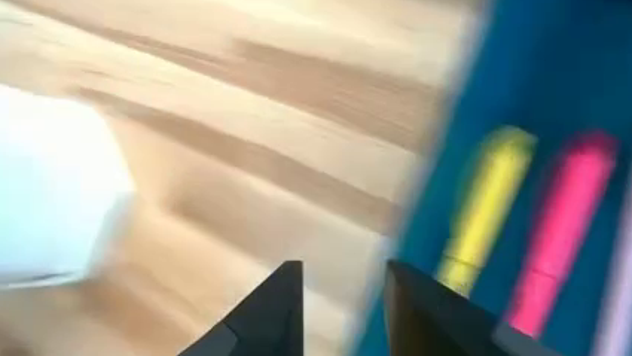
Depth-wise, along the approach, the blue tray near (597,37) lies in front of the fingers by 12.4 cm.
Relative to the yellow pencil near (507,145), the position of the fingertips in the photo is lower.
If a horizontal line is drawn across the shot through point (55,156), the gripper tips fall below it.
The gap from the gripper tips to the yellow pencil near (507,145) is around 13.7 cm.
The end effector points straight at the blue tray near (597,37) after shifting 11.7 cm to the right and 4.7 cm up.
